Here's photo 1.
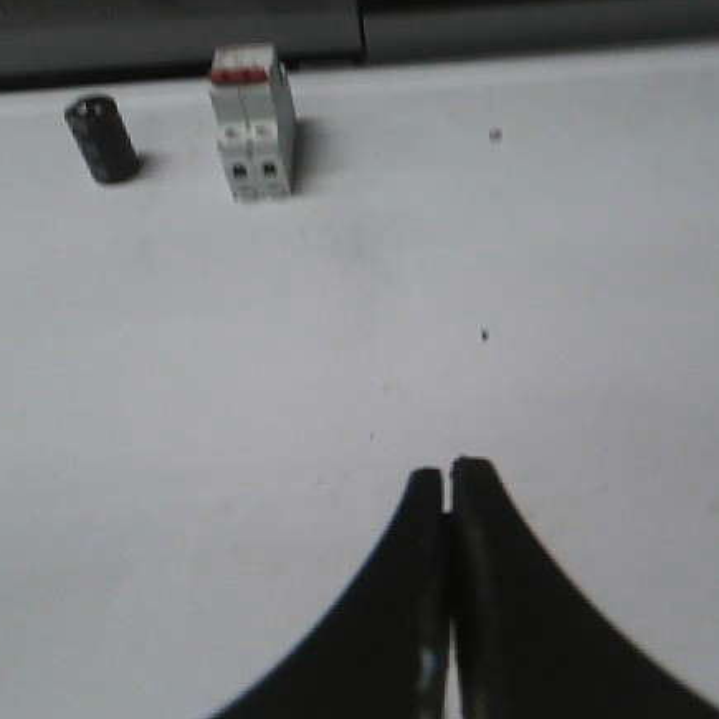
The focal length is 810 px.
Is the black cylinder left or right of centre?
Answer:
Left.
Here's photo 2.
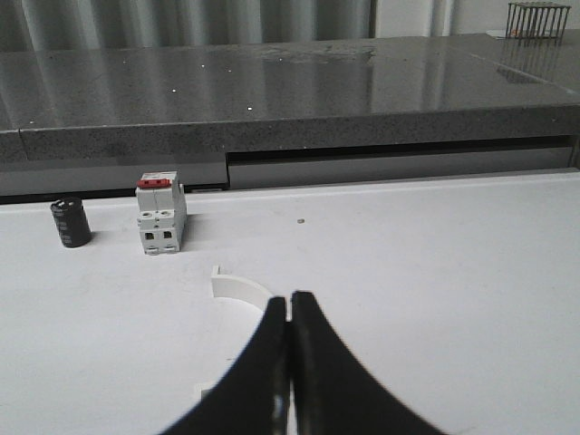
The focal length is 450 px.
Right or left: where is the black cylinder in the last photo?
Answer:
Left.
